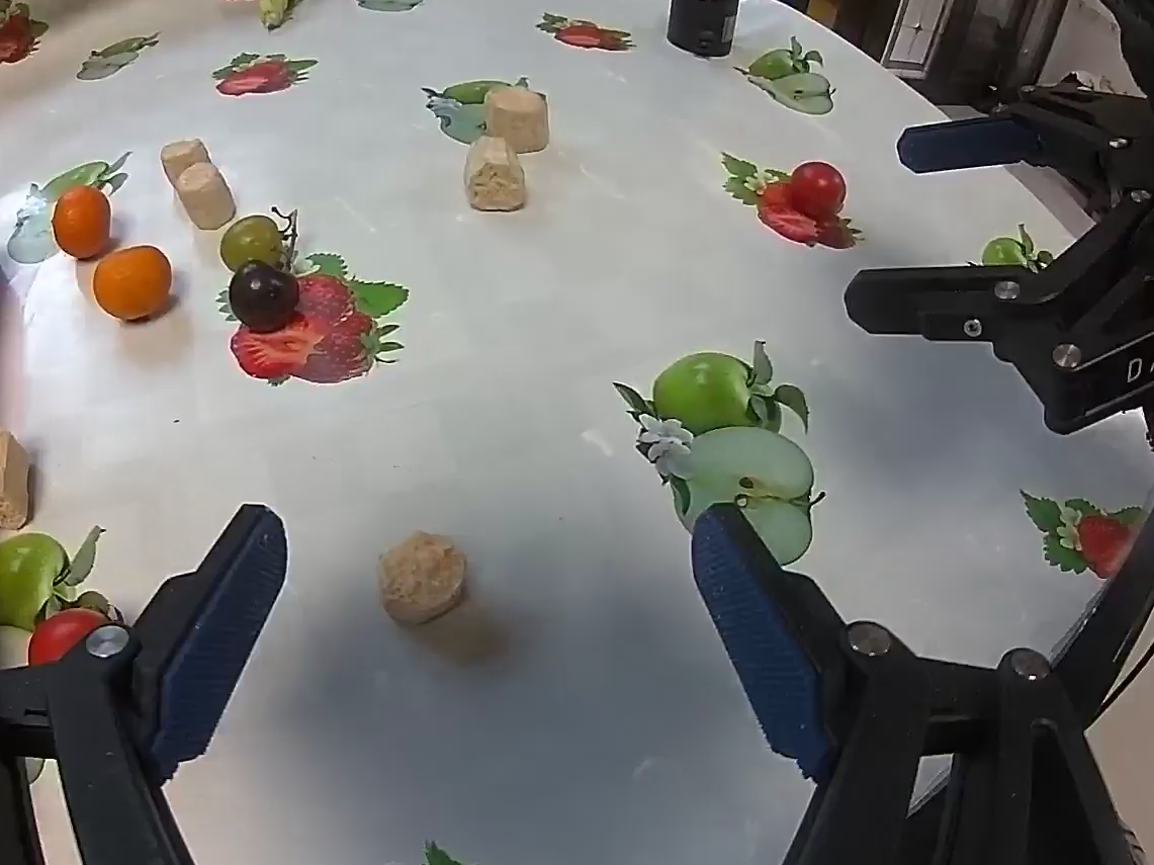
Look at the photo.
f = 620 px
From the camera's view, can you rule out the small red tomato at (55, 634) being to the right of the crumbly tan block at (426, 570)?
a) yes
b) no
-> a) yes
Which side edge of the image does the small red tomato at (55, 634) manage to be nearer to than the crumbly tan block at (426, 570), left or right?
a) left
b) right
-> a) left
